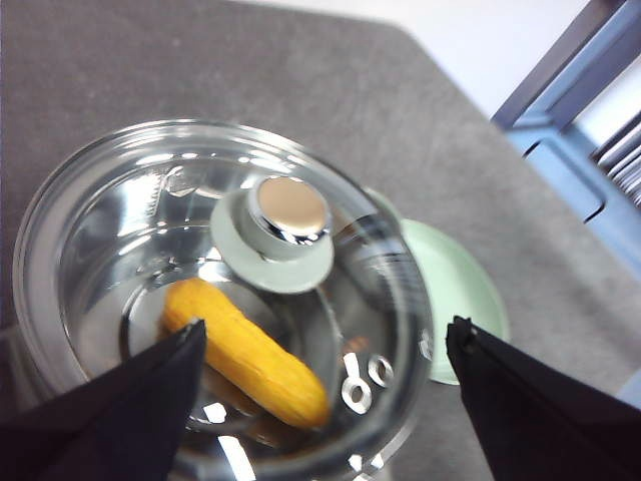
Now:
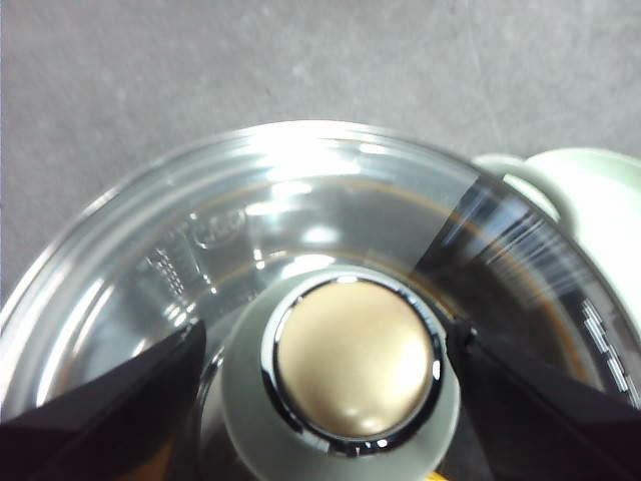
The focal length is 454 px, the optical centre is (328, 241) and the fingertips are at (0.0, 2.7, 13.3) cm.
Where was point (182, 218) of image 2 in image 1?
[174, 164]
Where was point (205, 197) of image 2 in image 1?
[196, 156]
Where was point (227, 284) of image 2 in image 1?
[169, 233]
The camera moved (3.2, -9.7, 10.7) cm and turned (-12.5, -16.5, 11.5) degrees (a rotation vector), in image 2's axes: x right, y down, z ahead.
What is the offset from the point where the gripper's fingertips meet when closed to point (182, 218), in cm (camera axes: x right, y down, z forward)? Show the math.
Same point in image 1: (174, 164)
Lens distortion: small
Without the rotation = (174, 164) rotated by (12.5, 16.5, -11.5) degrees = (284, 84)
Parallax in y = 84 − 218 = -134 px
Pixels from centre = 84 − 241 = -157 px
Depth = (focal length × move down − pixels from centre × move ahead) ÷ parallax = (454 × (-9.7) − (-157) × 10.7) ÷ (-134) = (-4403.8 − (-1679.9)) ÷ (-134) = -2723.9 ÷ (-134) = 20.3 cm
Right of the camera = (x − centre x) × depth ÷ focal length = (182 − 328) × 20.3 ÷ 454 = -6.5 cm
Down from the camera = (y − centre y) × depth ÷ focal length = (218 − 241) × 20.3 ÷ 454 = -1.0 cm
Offset = (right, down, depth) − fingertips = (-6.5, -1.0, 20.3) − (0.0, 2.7, 13.3) = (-6.5, -3.7, 7.0) cm
Between the fingers? no
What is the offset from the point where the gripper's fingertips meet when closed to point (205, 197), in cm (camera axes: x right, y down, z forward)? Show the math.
Same point in image 1: (196, 156)
Lens distortion: small
Without the rotation = (196, 156) rotated by (12.5, 16.5, -11.5) degrees = (302, 70)
Parallax in y = 70 − 197 = -127 px
Pixels from centre = 70 − 241 = -171 px
Depth = (focal length × move down − pixels from centre × move ahead) ÷ parallax = (454 × (-9.7) − (-171) × 10.7) ÷ (-127) = (-4403.8 − (-1829.7)) ÷ (-127) = -2574.1 ÷ (-127) = 20.3 cm
Right of the camera = (x − centre x) × depth ÷ focal length = (205 − 328) × 20.3 ÷ 454 = -5.5 cm
Down from the camera = (y − centre y) × depth ÷ focal length = (197 − 241) × 20.3 ÷ 454 = -2.0 cm
Offset = (right, down, depth) − fingertips = (-5.5, -2.0, 20.3) − (0.0, 2.7, 13.3) = (-5.5, -4.7, 7.0) cm
Between the fingers? no
